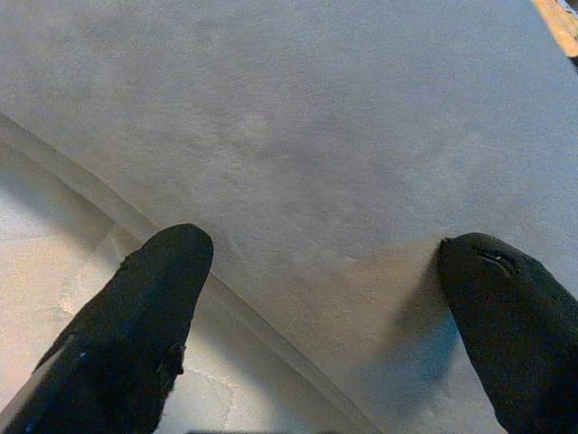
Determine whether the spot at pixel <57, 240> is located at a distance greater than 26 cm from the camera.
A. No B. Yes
A.
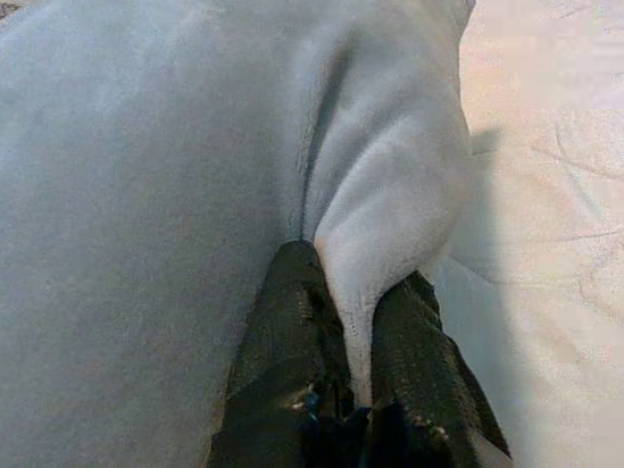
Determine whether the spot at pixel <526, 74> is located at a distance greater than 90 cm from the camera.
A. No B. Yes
A.
